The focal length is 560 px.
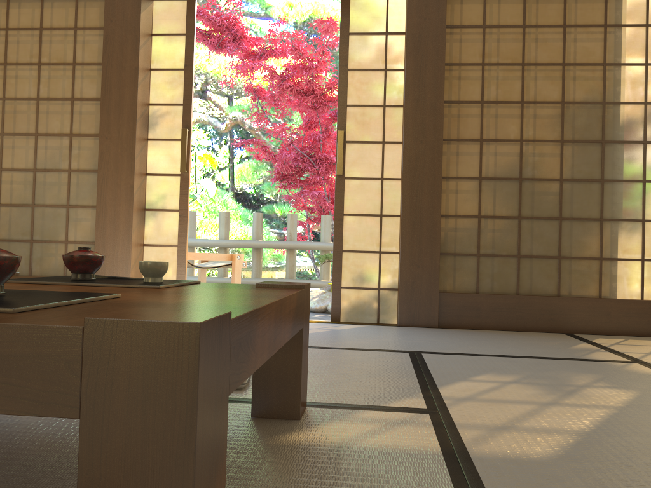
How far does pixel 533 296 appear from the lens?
3.58m

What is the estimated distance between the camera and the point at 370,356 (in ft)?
7.99

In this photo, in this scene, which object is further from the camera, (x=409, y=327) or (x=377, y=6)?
(x=377, y=6)

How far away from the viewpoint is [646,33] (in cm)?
360

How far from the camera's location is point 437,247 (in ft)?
11.8

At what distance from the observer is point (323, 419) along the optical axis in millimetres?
1475

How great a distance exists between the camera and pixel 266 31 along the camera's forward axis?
33.1 feet

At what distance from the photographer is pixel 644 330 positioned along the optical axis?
3512 mm

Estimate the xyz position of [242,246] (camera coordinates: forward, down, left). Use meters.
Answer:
(6.45, 0.03, 0.95)

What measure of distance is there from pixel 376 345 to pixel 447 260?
1.15 metres

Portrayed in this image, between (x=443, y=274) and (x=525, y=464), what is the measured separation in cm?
253

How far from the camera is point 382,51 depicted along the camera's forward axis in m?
3.87

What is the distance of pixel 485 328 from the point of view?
3600mm

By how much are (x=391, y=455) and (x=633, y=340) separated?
259 cm

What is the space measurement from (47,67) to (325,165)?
3.41 metres

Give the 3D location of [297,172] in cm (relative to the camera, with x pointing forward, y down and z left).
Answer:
(698, -89, 35)

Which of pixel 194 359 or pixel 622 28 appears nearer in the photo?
pixel 194 359

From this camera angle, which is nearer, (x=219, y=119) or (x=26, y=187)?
(x=26, y=187)

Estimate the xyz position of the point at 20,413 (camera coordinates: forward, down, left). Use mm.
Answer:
(614, 185, 333)

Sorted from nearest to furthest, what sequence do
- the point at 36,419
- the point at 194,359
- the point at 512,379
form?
the point at 194,359 < the point at 36,419 < the point at 512,379

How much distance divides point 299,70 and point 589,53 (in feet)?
11.4

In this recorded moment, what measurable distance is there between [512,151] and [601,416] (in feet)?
7.81

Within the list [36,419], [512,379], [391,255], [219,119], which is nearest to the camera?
[36,419]
